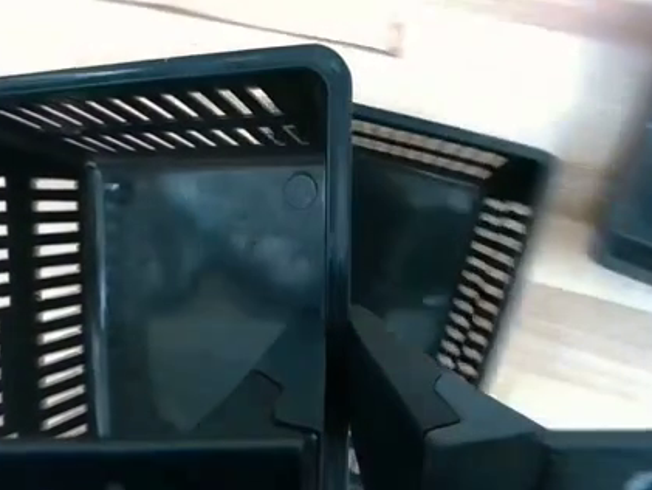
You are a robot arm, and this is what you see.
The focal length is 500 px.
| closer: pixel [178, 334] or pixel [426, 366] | pixel [426, 366] |
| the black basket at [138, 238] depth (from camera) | 178 mm |
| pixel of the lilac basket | lilac basket not found |
